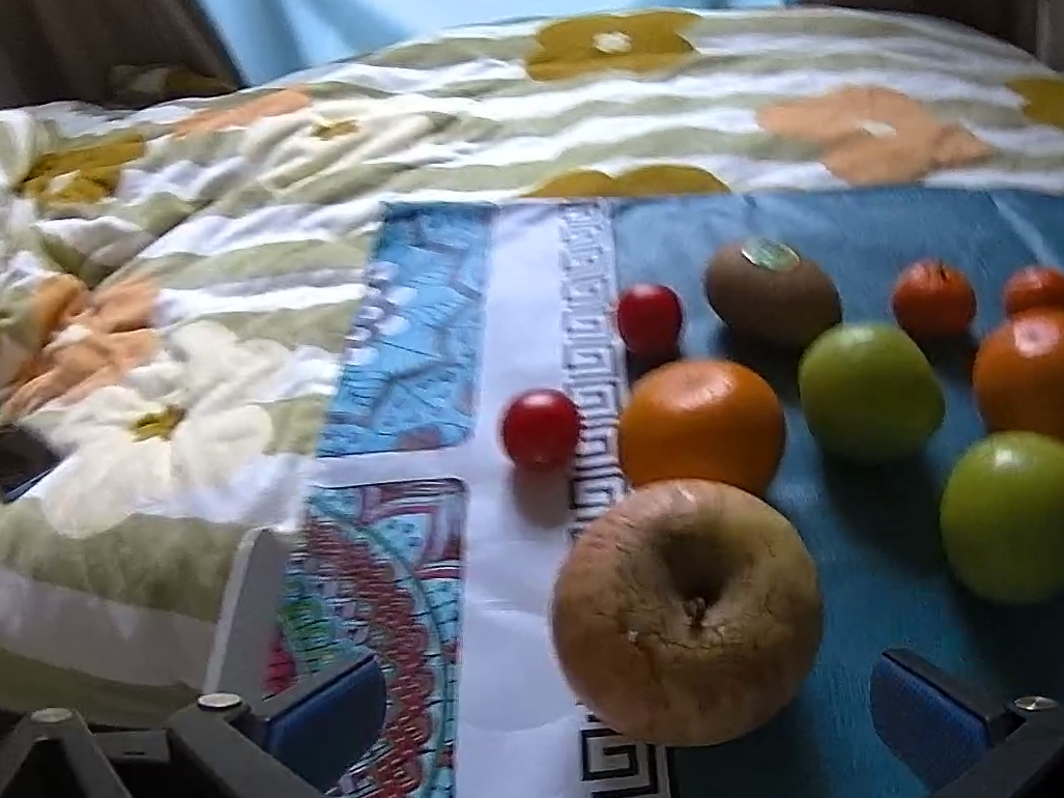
Which way would you flick the wrinkled yellow apple, right or left from the camera's view, to shrink its gap to the phone?
left
If you stood in front of the camera looking at it, would the kiwi be on your left?
yes
The gripper is over the wrinkled yellow apple and must go to the phone. Which way across the image should it move, right or left?
left
Towing the wrinkled yellow apple and the phone away from the lens together, is the phone the trailing one?
no
If depth is the z coordinate along the optical axis, pointing away from the lens, is the depth of the phone lower than that of the wrinkled yellow apple?
no
With y growing downward, would a filter keeping objects whose y is smaller than the y of the wrinkled yellow apple keep the phone?
yes
